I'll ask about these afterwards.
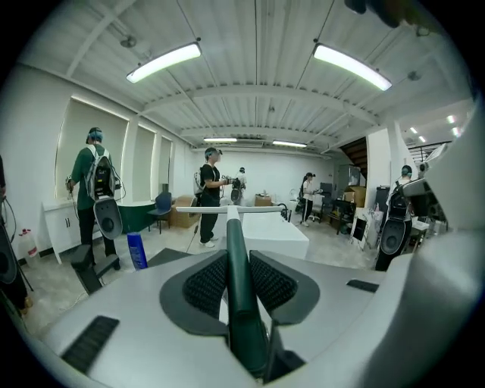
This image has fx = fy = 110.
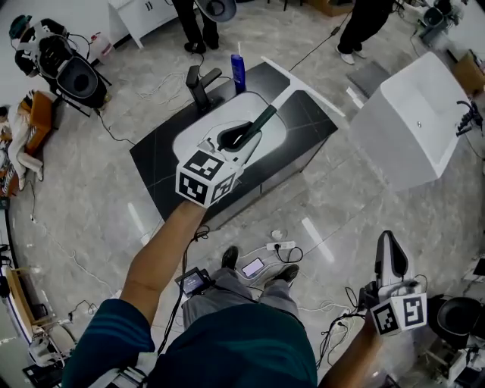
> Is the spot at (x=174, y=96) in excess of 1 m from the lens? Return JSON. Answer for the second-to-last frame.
{"value": true}
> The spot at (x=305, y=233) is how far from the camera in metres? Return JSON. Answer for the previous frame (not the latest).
{"value_m": 2.62}
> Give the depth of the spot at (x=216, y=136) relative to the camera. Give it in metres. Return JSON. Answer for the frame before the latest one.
{"value_m": 4.08}
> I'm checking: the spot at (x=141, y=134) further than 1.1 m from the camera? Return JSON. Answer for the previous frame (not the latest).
{"value": true}
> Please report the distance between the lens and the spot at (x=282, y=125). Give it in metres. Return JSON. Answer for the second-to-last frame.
{"value_m": 3.14}
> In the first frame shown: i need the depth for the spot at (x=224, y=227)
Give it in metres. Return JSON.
{"value_m": 2.93}
